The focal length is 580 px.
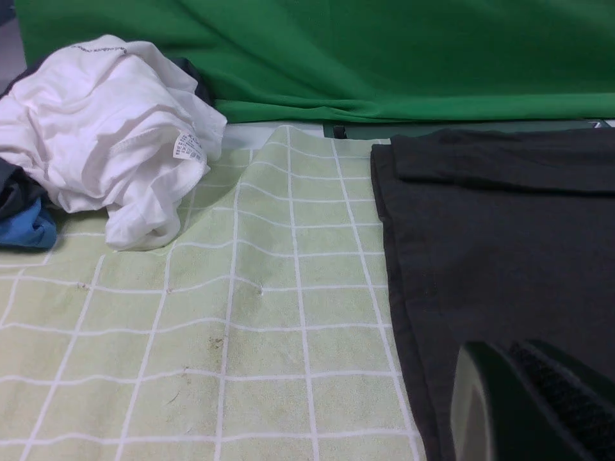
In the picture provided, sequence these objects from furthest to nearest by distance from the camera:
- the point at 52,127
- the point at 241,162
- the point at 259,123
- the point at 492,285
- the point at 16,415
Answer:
1. the point at 259,123
2. the point at 241,162
3. the point at 52,127
4. the point at 492,285
5. the point at 16,415

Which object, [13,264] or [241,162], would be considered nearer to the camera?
[13,264]

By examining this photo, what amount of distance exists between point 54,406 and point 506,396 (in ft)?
0.91

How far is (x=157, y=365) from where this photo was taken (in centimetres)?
32.6

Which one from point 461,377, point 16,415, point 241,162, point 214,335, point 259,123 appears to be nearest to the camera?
point 461,377

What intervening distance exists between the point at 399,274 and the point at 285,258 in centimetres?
8.3

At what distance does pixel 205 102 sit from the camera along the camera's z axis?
23.94 inches

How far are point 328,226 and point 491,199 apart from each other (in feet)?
0.47

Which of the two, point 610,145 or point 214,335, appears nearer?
point 214,335

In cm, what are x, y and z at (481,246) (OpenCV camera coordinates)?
(12.7, 1.2, 42.9)

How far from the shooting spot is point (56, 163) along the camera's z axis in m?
0.45

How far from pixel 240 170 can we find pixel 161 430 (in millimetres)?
299

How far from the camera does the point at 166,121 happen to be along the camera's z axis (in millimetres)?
451

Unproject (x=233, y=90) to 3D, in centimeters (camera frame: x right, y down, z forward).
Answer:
(-8.3, -15.6, 64.4)

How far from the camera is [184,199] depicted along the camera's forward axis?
49.1 cm

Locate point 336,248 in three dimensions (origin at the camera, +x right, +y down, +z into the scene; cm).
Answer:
(2.1, 1.3, 43.2)

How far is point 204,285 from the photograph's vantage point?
381mm

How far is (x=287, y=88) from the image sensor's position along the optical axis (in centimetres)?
64.4

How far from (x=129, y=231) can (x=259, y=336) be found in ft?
0.45

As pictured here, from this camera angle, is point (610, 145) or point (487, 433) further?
point (610, 145)

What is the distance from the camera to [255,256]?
1.348ft

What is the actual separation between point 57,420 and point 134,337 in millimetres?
66

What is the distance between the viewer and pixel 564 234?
44.9 centimetres
